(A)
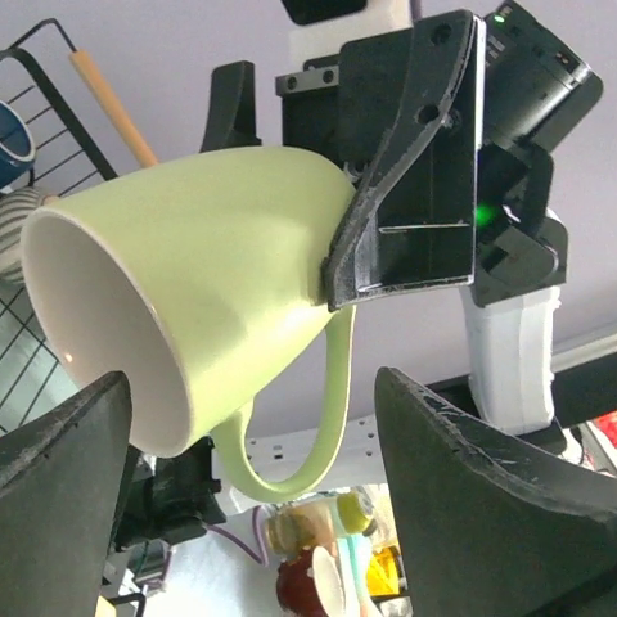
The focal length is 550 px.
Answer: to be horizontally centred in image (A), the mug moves right.
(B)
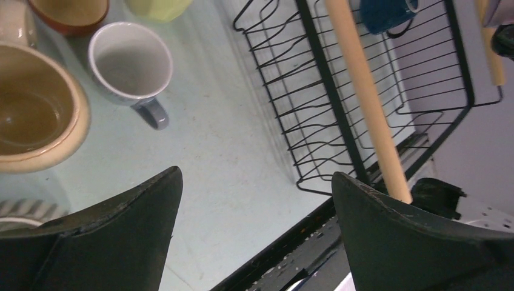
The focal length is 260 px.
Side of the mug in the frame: left.
